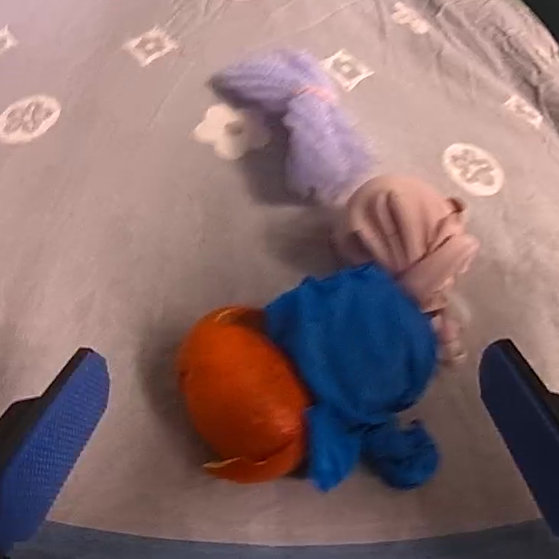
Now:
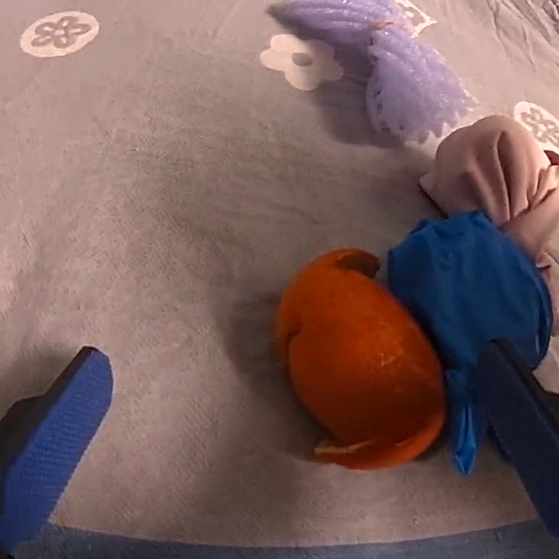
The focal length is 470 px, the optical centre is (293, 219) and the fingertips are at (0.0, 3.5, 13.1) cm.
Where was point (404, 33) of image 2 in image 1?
[315, 100]
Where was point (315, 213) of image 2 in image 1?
[229, 272]
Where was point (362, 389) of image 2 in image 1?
[230, 419]
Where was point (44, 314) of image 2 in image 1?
[10, 361]
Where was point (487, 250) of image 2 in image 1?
[359, 302]
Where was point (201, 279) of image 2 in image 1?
[129, 331]
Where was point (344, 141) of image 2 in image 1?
[263, 204]
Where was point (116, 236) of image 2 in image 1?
[65, 297]
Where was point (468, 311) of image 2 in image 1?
[334, 356]
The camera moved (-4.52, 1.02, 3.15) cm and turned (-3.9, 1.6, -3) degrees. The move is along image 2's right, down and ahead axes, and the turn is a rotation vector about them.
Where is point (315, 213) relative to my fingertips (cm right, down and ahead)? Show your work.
Match in image 1: (229, 272)
Lens distortion: small
Without the rotation = (229, 272) rotated by (3.9, -1.6, 3) degrees = (214, 236)
Parallax in x = 214 - 315 = -101 px
Pixels from centre = 214 - 293 = -79 px
Depth = (focal length * move right - pixels from centre * move ahead) / parallax = (470 * (-4.52) - (-79) * 3.15) / (-101) = (-2124.4 - (-248.85)) / (-101) = -1875.55 / (-101) = 18.6 cm
Right of the camera = (x - centre x) * depth / focal length = (315 - 293) * 18.6 / 470 = 0.9 cm
Down from the camera = (y - centre y) * depth / focal length = (213 - 219) * 18.6 / 470 = -0.2 cm
From the fingertips = (right, down, depth) - fingertips = (0.9, -0.2, 18.6) - (0.0, 3.5, 13.1) = (0.9, -3.7, 5.5) cm
Between the fingers? no
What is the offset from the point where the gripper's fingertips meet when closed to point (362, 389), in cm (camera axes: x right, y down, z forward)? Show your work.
Match in image 1: (230, 419)
Lens distortion: noticeable, but triangulation still works here
Without the rotation = (230, 419) rotated by (3.9, -1.6, 3) degrees = (209, 379)
Parallax in x = 209 - 362 = -153 px
Pixels from centre = 209 - 293 = -84 px
Depth = (focal length * move right - pixels from centre * move ahead) / parallax = (470 * (-4.52) - (-84) * 3.15) / (-153) = (-2124.4 - (-264.6)) / (-153) = -1859.8 / (-153) = 12.2 cm
Right of the camera ~ 1.9 cm
Down from the camera ~ 4.6 cm
From the fingertips = (right, down, depth) - fingertips = (1.9, 4.6, 12.2) - (0.0, 3.5, 13.1) = (1.9, 1.1, -0.9) cm
Between the fingers? yes
